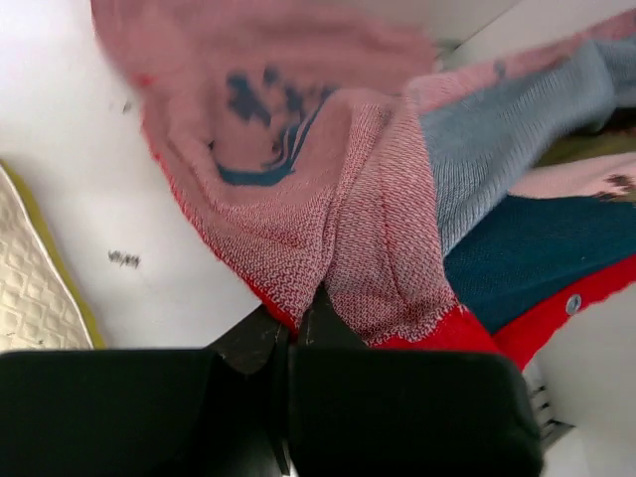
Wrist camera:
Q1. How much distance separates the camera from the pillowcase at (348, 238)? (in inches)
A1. 5.3 inches.

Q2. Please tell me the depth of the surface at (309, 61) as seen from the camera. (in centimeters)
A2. 53.0 centimeters.

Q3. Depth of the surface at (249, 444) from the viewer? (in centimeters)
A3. 6.3 centimeters.

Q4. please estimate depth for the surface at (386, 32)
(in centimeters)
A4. 59.8 centimeters.

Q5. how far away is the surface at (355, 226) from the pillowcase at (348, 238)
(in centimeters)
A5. 0.5 centimeters.

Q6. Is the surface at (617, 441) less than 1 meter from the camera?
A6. Yes.

